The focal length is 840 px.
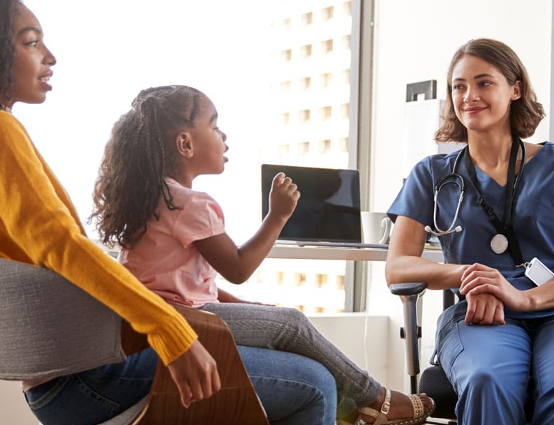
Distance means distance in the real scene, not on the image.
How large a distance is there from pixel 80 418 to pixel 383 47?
2.67 meters

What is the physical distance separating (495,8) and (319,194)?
40.8 inches

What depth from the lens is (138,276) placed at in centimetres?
160

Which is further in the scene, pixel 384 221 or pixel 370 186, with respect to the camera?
pixel 370 186

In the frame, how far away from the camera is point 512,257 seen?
1.94m

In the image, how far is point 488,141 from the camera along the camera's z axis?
2.08 m

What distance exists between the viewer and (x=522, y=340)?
1785mm

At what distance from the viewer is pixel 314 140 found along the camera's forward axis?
12.4 ft

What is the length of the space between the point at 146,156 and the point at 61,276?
1.62 ft

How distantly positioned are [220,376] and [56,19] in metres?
2.04

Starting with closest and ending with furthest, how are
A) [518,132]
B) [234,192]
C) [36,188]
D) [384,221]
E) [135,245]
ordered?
[36,188] < [135,245] < [518,132] < [384,221] < [234,192]

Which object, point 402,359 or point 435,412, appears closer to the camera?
point 435,412

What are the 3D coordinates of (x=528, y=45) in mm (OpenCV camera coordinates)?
(898, -598, 3016)

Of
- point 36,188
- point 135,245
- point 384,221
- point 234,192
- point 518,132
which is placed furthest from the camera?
point 234,192

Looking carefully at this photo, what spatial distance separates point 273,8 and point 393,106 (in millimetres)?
671

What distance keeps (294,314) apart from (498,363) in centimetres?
42

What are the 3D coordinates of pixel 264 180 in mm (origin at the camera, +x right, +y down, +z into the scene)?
(-40, -106, 2769)

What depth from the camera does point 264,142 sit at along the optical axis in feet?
11.8

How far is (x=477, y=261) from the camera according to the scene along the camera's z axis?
1.98m

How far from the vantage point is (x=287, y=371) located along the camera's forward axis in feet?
4.85

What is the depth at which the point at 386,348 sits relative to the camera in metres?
3.58

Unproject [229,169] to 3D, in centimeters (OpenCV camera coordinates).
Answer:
(-19, -18, 343)

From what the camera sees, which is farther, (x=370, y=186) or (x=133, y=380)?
(x=370, y=186)
